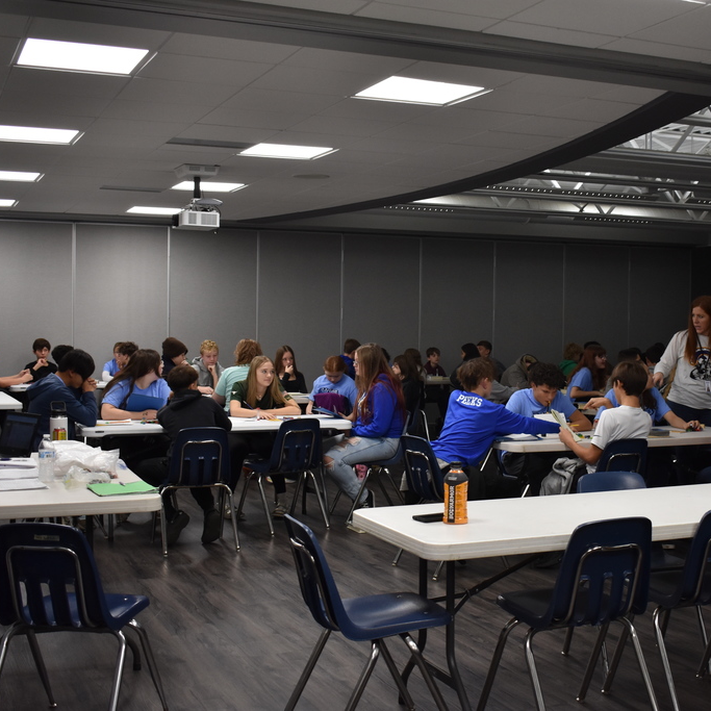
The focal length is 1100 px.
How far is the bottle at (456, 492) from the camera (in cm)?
397.0
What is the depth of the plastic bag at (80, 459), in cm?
519.6
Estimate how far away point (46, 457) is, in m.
4.69
